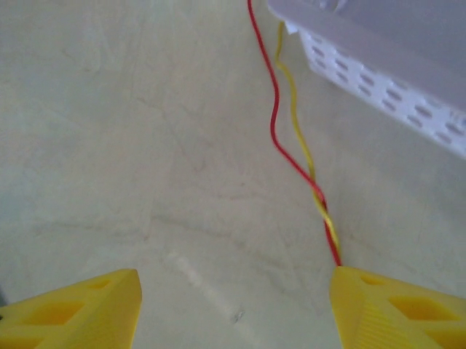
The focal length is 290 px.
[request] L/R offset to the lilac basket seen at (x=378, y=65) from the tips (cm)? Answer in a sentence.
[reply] The lateral offset of the lilac basket seen at (x=378, y=65) from the gripper fingertips is 5.0 cm right.
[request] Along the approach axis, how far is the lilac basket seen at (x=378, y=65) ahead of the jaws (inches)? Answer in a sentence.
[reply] The approach depth from the fingertips to the lilac basket seen at (x=378, y=65) is about 1.5 in.
